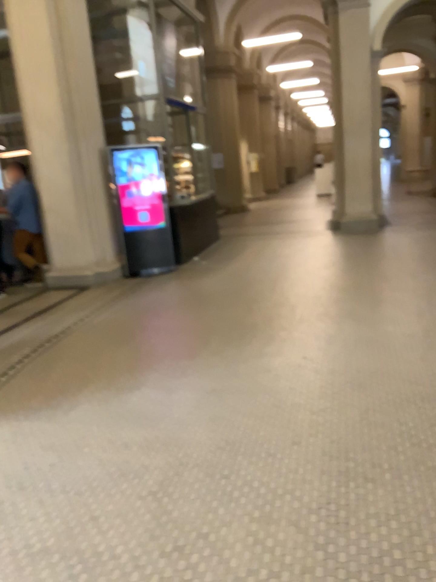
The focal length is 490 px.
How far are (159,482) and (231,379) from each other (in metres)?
1.17

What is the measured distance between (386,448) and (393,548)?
0.67 meters

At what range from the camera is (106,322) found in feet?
16.3

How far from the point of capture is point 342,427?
2.67m

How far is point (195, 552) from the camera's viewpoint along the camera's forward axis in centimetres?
189

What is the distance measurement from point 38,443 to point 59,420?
255 mm

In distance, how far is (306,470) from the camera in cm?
233

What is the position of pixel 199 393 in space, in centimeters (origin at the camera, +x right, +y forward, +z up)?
(-13, 325, -69)

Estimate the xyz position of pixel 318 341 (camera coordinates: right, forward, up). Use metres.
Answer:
(0.80, 3.95, -0.42)

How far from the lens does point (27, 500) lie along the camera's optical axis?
2314 mm

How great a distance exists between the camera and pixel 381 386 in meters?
3.09

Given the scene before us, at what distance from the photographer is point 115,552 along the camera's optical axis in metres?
1.93

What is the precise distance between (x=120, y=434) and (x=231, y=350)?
1357mm

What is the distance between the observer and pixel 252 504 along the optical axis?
2133mm

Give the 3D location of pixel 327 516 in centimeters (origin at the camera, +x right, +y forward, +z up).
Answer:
(45, 202, -94)

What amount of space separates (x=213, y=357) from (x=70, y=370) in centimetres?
113

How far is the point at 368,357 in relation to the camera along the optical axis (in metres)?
3.56

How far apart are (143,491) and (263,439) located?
701mm
